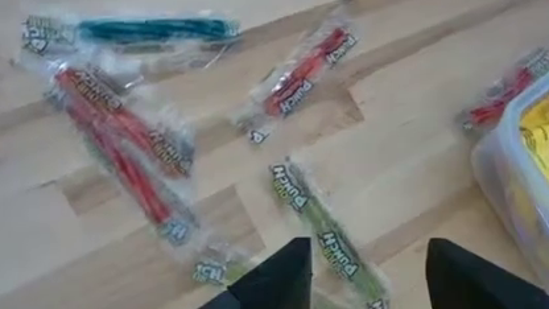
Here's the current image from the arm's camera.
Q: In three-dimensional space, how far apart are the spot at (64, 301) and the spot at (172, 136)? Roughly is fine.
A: Looks like 104 millimetres.
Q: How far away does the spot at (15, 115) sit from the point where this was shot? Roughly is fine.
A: Roughly 245 millimetres from the viewpoint.
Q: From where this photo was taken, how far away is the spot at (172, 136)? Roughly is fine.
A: Close to 261 millimetres.
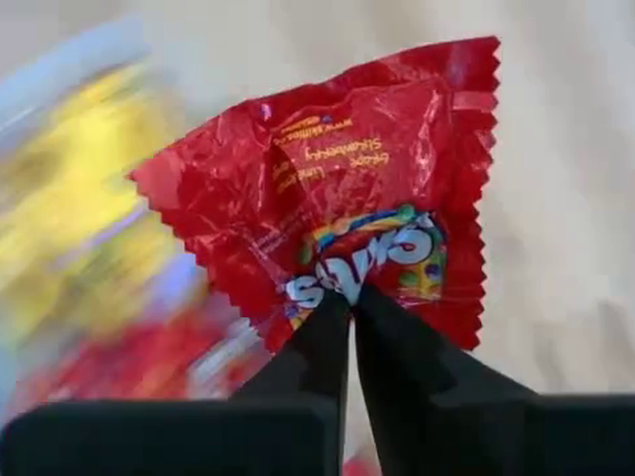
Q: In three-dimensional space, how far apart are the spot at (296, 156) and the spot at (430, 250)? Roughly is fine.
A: Looks like 40 millimetres.
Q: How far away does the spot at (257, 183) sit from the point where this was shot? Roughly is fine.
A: Roughly 102 millimetres from the viewpoint.
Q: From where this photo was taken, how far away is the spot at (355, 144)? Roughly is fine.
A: Close to 98 millimetres.
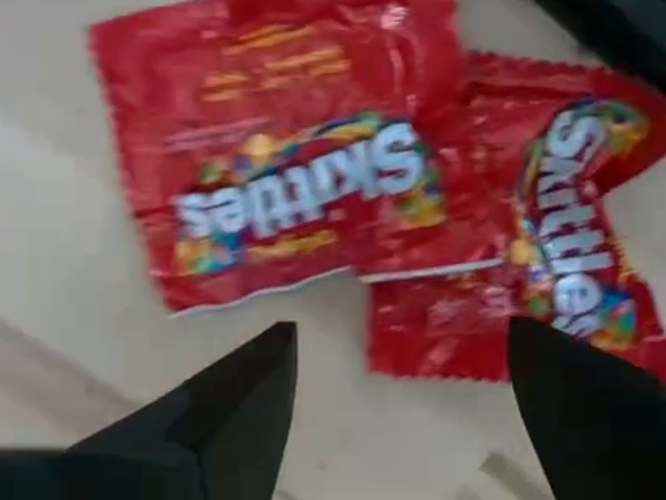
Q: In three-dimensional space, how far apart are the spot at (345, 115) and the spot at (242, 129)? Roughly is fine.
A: Looks like 24 millimetres.
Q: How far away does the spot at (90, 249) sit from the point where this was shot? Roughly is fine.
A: Roughly 127 millimetres from the viewpoint.
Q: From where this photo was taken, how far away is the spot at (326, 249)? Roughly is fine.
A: Close to 121 millimetres.
